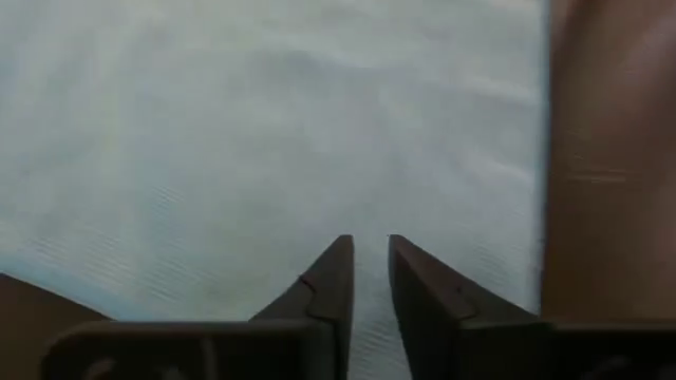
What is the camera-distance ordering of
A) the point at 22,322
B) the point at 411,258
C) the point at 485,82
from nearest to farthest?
the point at 411,258
the point at 22,322
the point at 485,82

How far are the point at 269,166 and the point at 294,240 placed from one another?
3.5cm

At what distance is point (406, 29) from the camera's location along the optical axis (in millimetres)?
187

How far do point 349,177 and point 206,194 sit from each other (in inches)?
2.30

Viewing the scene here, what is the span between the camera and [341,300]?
0.066m

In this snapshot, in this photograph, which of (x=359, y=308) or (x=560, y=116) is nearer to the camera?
(x=359, y=308)

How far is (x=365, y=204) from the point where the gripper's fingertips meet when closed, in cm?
3.1

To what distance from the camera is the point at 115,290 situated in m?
0.119

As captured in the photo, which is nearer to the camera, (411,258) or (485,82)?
(411,258)

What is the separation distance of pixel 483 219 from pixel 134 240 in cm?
13.4

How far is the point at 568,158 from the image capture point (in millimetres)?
152

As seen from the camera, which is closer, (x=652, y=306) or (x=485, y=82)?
(x=652, y=306)

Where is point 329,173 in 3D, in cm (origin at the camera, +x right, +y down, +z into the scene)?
(-0.5, -0.8, 14.3)

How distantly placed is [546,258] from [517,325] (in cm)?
10.1

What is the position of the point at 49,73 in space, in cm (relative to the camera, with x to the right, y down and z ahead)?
(-14.3, -5.9, 16.6)

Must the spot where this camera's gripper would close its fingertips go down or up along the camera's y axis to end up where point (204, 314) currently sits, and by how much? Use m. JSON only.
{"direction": "down", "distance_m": 0.022}

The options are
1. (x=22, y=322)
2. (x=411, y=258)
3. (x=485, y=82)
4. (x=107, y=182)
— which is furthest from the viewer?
(x=485, y=82)

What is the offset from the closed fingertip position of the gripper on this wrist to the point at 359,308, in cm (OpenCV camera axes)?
(-0.4, 2.0, 0.6)

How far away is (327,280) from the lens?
7.4 centimetres

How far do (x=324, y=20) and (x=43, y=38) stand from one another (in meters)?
0.148

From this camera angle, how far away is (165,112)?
0.513 ft

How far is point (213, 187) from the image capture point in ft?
0.458

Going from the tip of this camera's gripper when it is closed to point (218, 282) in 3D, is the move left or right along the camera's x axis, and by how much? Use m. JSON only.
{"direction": "left", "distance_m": 0.054}

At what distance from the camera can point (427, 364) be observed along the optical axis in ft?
0.238

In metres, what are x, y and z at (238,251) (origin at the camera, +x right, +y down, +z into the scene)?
(-0.038, 0.022, 0.127)

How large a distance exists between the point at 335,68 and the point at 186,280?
119 millimetres

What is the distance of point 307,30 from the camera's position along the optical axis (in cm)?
18.4
